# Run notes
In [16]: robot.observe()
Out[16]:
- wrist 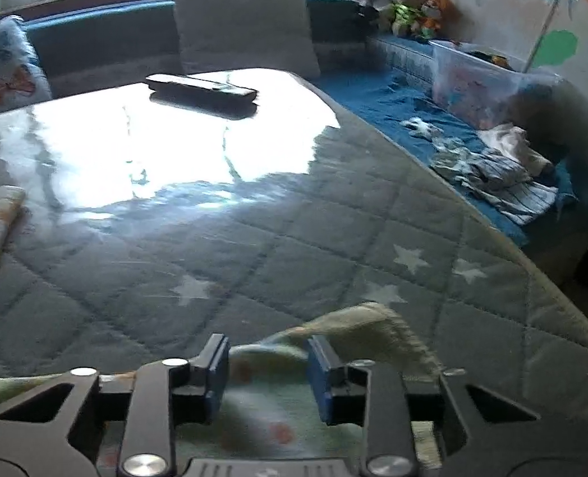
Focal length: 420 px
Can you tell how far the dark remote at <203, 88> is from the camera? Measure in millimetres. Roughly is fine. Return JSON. {"value_mm": 462}
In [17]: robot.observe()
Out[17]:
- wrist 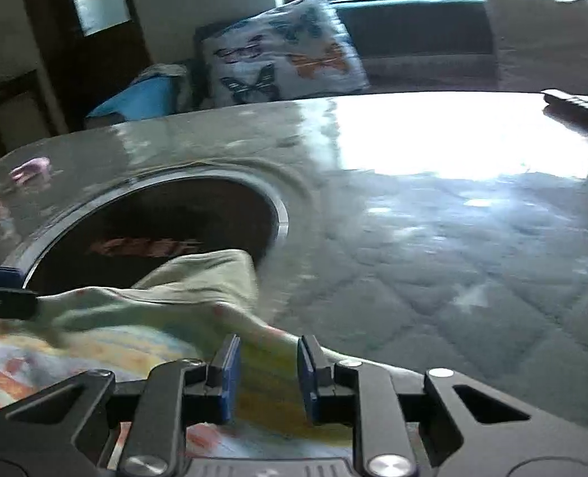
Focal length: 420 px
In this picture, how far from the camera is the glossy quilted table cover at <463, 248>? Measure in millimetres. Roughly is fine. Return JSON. {"value_mm": 257}
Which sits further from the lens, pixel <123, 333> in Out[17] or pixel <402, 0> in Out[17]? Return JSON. {"value": "pixel <402, 0> in Out[17]"}
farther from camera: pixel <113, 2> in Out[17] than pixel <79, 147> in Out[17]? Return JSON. {"value": true}
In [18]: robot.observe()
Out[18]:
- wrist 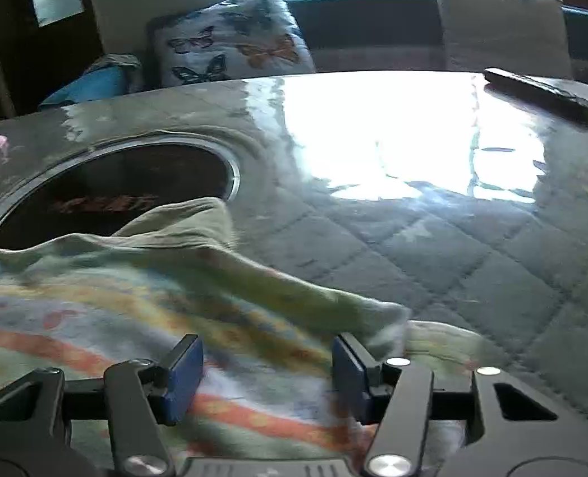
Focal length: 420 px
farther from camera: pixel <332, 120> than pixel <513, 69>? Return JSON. {"value": false}
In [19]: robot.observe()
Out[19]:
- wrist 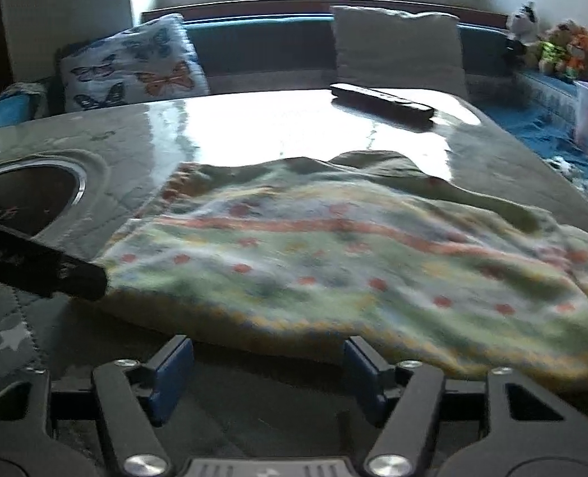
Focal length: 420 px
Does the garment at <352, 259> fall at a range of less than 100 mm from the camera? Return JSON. {"value": false}
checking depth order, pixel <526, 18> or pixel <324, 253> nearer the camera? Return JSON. {"value": "pixel <324, 253>"}
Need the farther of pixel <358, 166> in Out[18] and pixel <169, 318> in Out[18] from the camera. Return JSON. {"value": "pixel <358, 166> in Out[18]"}
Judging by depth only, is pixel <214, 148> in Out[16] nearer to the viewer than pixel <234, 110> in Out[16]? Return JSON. {"value": true}
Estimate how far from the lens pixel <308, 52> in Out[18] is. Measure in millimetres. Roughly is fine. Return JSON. {"value_mm": 1648}
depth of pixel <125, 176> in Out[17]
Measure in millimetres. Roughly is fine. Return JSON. {"value_mm": 463}
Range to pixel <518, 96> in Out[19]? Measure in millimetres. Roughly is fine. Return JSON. {"value_mm": 1762}
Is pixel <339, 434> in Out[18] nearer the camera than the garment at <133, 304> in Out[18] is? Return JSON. {"value": true}
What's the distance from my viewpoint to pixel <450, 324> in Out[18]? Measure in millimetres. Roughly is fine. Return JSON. {"value_mm": 189}
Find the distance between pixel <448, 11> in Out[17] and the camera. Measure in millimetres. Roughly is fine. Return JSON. {"value_mm": 1514}
